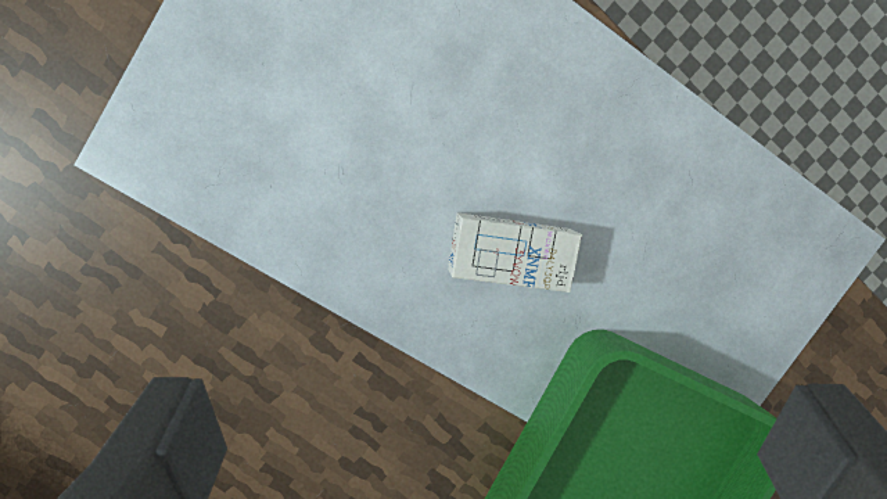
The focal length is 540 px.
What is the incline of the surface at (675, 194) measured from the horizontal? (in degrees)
0

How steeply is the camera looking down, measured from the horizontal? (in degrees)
77

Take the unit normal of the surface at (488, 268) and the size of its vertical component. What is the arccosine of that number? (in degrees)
0

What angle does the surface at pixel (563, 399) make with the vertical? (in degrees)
0

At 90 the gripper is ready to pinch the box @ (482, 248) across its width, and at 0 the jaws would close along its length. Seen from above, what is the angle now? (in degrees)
8

